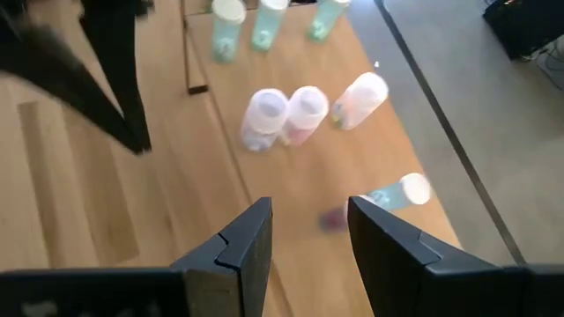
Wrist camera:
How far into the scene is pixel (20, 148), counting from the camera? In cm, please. 34.0 centimetres
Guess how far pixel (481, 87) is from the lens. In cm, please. 199.3 centimetres
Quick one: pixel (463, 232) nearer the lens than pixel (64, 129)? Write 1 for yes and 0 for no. 0
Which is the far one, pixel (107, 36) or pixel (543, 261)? pixel (543, 261)
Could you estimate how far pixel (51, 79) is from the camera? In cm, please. 11.9 centimetres
